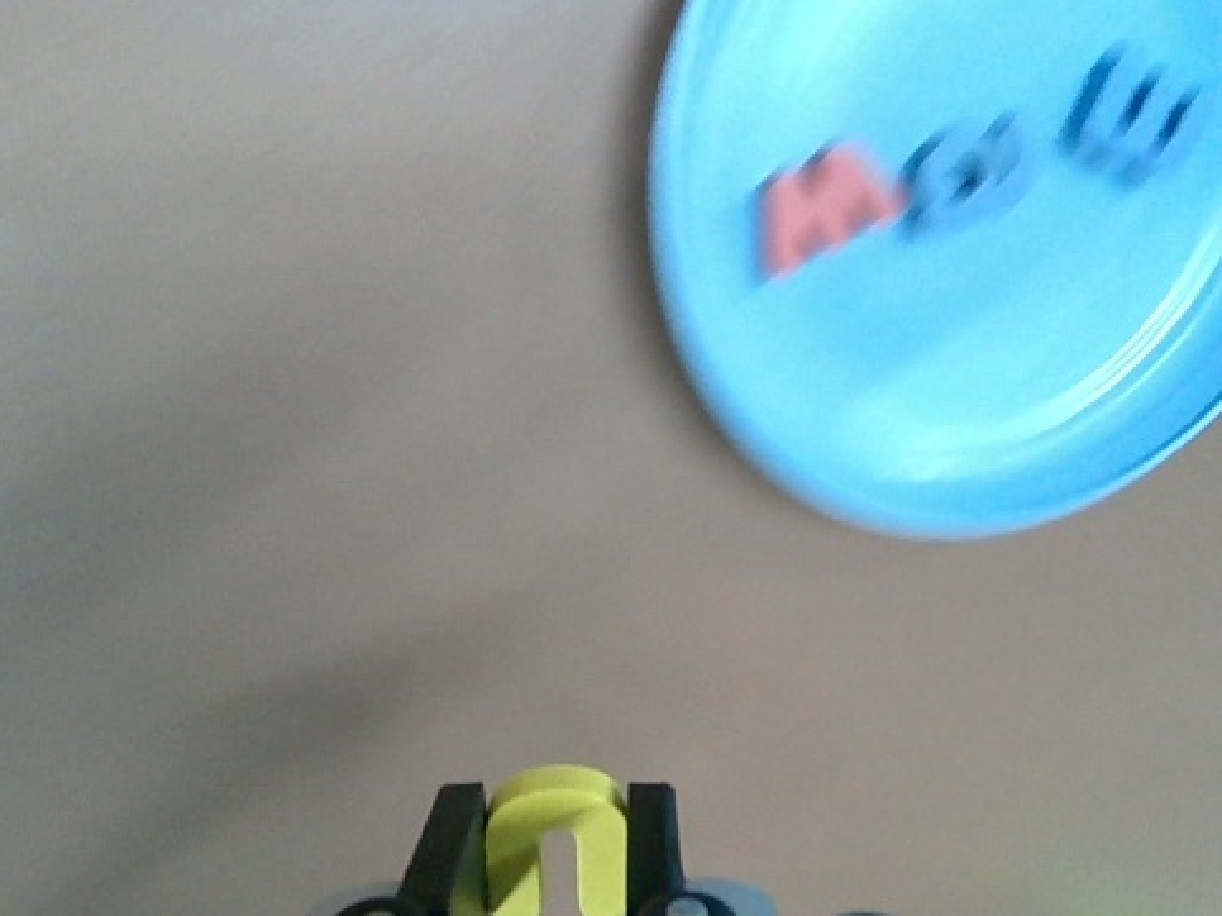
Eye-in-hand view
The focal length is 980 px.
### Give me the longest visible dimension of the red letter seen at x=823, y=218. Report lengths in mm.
Around 34 millimetres long.

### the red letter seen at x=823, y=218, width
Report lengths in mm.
Somewhere near 22 millimetres.

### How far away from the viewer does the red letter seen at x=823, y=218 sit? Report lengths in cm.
Close to 24.1 centimetres.

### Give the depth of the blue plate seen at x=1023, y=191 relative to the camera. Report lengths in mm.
About 251 millimetres from the camera.

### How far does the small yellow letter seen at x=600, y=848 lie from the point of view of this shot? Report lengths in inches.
I'd estimate 5.8 inches.

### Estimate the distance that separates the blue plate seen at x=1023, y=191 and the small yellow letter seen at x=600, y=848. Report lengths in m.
Approximately 0.197 metres.

